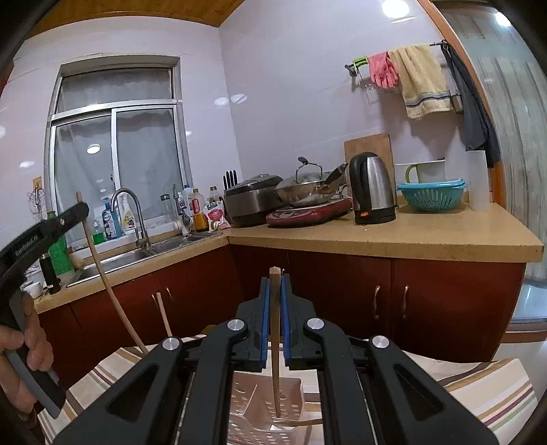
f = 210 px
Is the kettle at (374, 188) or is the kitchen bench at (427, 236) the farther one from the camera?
The farther one is the kettle.

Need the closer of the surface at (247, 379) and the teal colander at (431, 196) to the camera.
The surface at (247, 379), I think.

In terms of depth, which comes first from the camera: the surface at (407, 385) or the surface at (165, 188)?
The surface at (407, 385) is nearer.

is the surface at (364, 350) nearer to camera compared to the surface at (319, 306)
Yes

